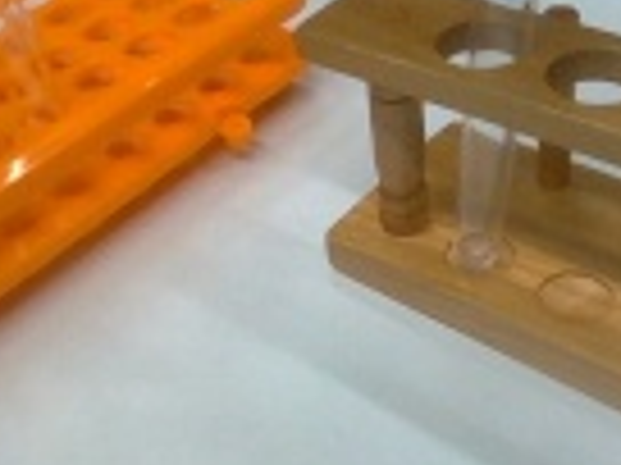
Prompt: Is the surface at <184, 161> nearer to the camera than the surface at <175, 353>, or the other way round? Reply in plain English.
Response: In the depth comparison of the surface at <175, 353> and the surface at <184, 161>, the closer one is the surface at <175, 353>.

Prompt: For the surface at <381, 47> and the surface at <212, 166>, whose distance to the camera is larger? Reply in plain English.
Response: For the surface at <381, 47> versus the surface at <212, 166>, the deeper object is the surface at <212, 166>.

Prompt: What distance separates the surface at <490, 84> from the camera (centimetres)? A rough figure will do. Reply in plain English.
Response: From the viewpoint of this photo, the surface at <490, 84> is 22 cm away.

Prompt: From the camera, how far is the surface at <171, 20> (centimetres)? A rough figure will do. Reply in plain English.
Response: As far as I can tell, the surface at <171, 20> is 34 cm from the camera.

